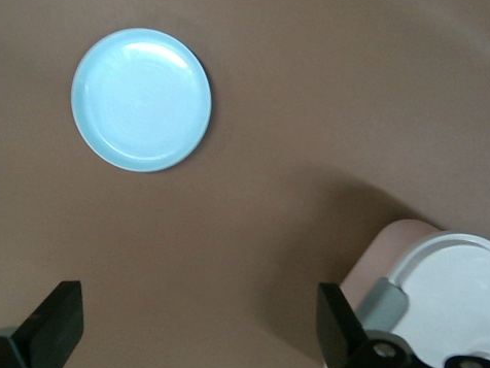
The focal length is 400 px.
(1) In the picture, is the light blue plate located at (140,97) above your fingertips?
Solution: yes
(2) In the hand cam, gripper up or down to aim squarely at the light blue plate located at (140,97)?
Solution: up
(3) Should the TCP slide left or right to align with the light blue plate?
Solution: left
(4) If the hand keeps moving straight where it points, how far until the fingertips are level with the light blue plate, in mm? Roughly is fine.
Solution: 379 millimeters
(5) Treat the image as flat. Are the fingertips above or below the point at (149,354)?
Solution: above
